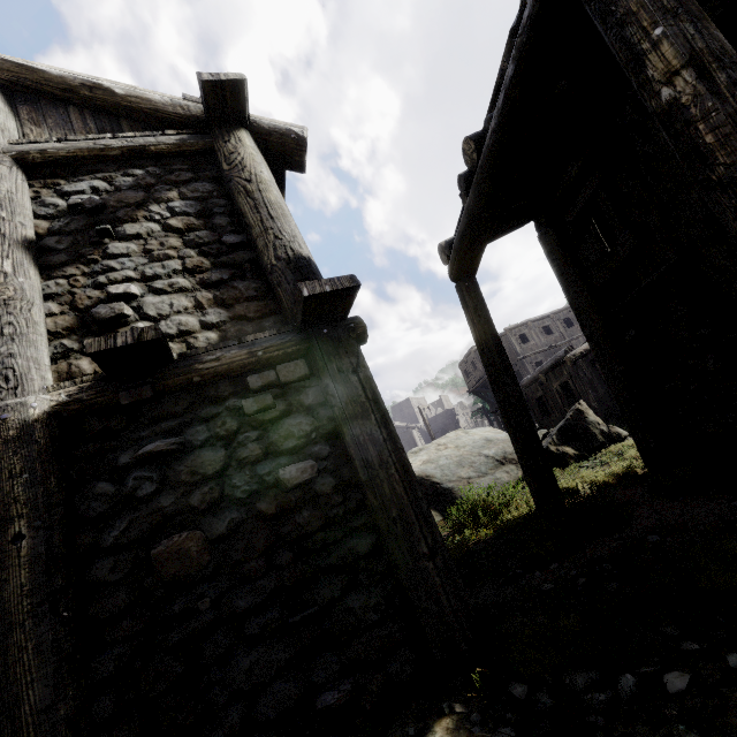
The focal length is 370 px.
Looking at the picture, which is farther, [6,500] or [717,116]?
[6,500]

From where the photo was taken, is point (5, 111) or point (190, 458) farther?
point (5, 111)

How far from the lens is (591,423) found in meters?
10.2

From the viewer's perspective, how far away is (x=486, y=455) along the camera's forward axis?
37.6 ft

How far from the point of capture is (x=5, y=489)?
2455mm

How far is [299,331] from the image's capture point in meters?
3.40

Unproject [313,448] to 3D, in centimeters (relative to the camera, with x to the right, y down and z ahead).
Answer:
(-46, 68, 312)

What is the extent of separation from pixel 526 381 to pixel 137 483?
17610mm

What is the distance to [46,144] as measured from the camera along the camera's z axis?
3.82 metres

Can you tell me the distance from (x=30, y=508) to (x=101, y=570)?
2.04ft

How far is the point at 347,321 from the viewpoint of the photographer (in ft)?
11.8

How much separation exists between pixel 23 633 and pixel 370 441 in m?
2.45

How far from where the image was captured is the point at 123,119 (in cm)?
437

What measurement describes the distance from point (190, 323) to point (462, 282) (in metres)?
4.90

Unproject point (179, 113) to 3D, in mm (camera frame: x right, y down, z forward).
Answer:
(-2233, -3007, 4344)

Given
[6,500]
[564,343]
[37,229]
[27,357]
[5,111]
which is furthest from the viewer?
[564,343]

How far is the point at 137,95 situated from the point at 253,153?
1552mm

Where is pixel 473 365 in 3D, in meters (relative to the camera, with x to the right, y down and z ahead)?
(9.88, -0.27, 34.56)

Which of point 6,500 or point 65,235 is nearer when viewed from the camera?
point 6,500

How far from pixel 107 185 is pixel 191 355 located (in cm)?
229

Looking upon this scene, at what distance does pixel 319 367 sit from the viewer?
336 cm

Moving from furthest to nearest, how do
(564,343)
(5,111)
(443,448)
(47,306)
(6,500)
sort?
(564,343)
(443,448)
(5,111)
(47,306)
(6,500)

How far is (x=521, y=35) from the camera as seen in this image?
336 cm
